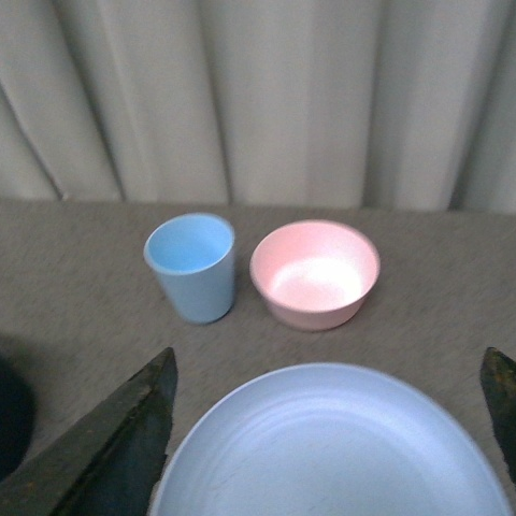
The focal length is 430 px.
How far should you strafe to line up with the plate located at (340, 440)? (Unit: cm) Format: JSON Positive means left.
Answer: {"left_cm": -3.2}
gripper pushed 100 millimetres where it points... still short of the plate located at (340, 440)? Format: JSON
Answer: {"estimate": true}
